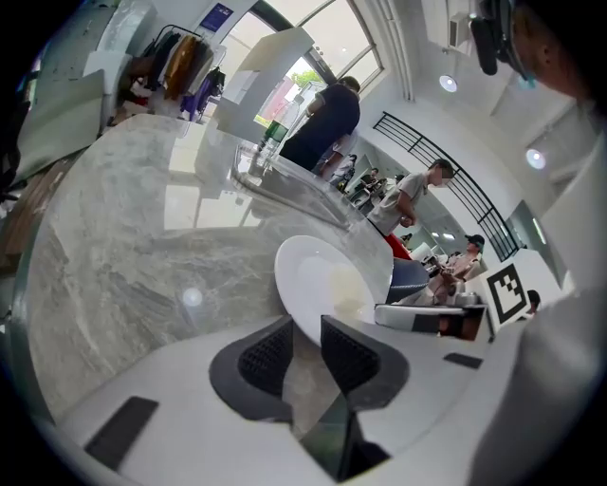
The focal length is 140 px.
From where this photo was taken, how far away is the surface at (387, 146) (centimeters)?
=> 368.9
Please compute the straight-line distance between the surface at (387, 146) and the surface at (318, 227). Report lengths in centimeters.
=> 525.1
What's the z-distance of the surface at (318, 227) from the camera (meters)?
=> 0.308
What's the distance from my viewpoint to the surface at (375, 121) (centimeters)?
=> 371.6
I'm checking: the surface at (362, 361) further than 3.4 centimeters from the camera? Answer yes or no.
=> yes
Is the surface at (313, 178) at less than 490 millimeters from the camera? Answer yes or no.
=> no
